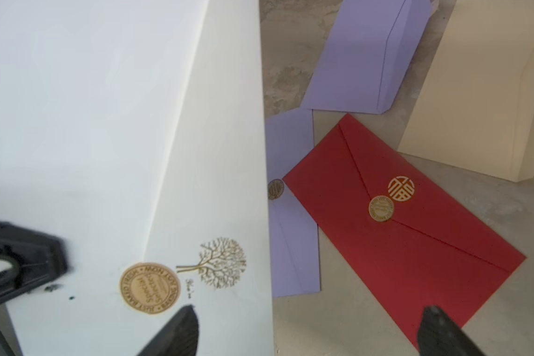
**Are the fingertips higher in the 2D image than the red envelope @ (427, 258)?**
No

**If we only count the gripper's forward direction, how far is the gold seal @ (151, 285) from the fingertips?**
4.2 centimetres

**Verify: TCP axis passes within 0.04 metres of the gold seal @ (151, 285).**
No

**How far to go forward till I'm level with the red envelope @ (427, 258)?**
14.9 centimetres

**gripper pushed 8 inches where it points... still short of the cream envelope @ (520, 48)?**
Yes

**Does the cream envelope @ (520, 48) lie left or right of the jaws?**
Right

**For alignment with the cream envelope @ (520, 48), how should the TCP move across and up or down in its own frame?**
Right: 22.8 centimetres, up: 2.9 centimetres

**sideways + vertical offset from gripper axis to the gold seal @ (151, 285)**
Left: 7.4 centimetres, down: 3.0 centimetres

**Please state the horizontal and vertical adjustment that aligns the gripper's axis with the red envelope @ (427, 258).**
Right: 10.4 centimetres, down: 11.5 centimetres

